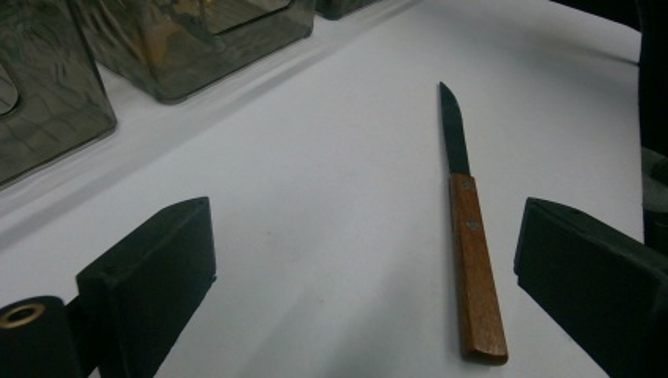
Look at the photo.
> Point (440, 35) vs the knife located at (471, 260): is the first one nearer the camera? Return a boolean.
False
> Work out how far point (192, 76) is from the camera's viewpoint.
About 20.5 cm
> How far is point (613, 128) from me, looking through this camera?
About 26.7 cm
> depth check: point (492, 153) vs point (375, 298), which is farther
Point (492, 153)
> depth of point (415, 328)
About 13.9 cm
> Give me the range from the camera to point (215, 230).
About 15.4 cm
> distance point (613, 128) and the knife located at (471, 260)
About 21.1 cm
